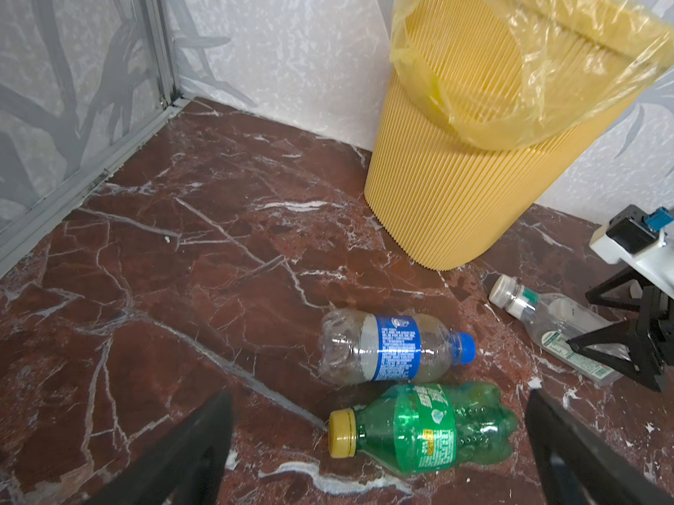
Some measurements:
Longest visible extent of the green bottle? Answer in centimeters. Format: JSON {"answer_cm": 16.1}
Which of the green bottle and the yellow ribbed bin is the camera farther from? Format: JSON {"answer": "yellow ribbed bin"}
